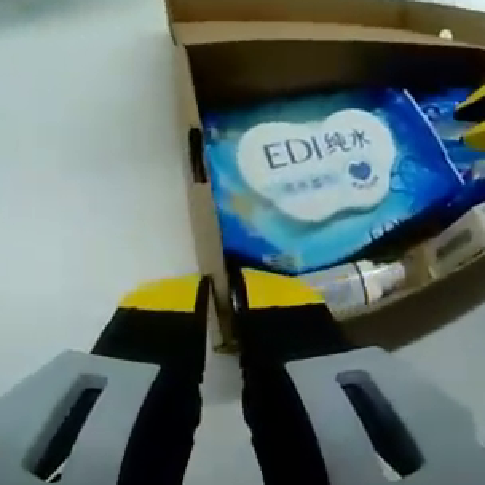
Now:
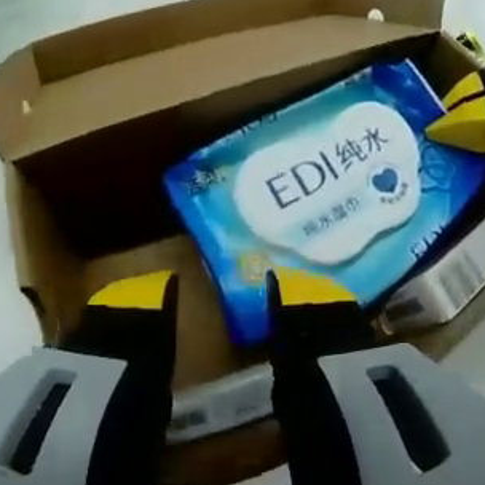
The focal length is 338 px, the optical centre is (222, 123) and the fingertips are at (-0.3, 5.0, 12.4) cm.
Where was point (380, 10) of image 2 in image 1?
[450, 30]
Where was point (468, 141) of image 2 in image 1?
out of view
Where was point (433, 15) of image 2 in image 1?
out of view
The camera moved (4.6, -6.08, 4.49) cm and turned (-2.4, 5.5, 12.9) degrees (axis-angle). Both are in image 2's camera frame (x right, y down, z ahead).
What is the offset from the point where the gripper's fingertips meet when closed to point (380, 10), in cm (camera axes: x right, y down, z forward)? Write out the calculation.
Same point in image 1: (450, 30)
Lens distortion: too large to triangulate
Depth ≈ 26.9 cm
Right of the camera ≈ 14.2 cm
Down from the camera ≈ -10.2 cm
Offset = (right, down, depth) − fingertips = (14.2, -10.2, 26.9) − (-0.3, 5.0, 12.4) = (14.5, -15.2, 14.5) cm
Between the fingers? no
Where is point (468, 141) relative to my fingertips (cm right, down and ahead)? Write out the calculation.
Same point in image 1: out of view, so can't triangulate
Depth ≈ 15.8 cm
Right of the camera ≈ 14.2 cm
Down from the camera ≈ 1.0 cm
Offset = (right, down, depth) − fingertips = (14.2, 1.0, 15.8) − (-0.3, 5.0, 12.4) = (14.5, -4.0, 3.4) cm
Between the fingers? no
